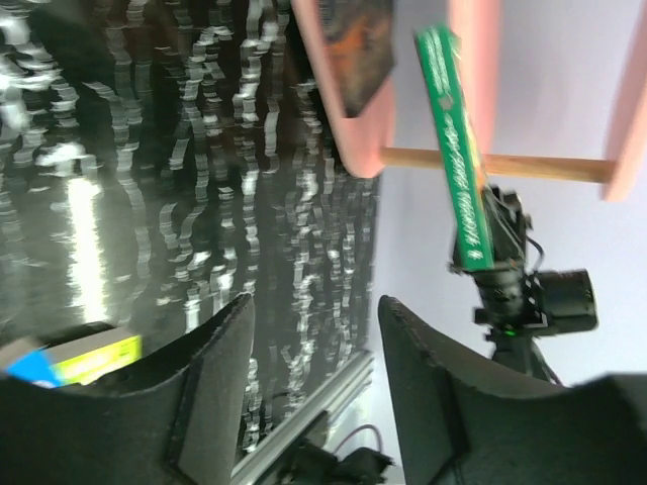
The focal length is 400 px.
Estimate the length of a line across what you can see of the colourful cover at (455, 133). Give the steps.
Real span ≈ 20.7 cm
Endpoints: (434, 27), (482, 269)
Span in the image = sqrt((482 - 434)^2 + (269 - 27)^2) = 247 px
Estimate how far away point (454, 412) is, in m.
0.07
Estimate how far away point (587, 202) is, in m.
0.62
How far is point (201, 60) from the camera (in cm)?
34.7
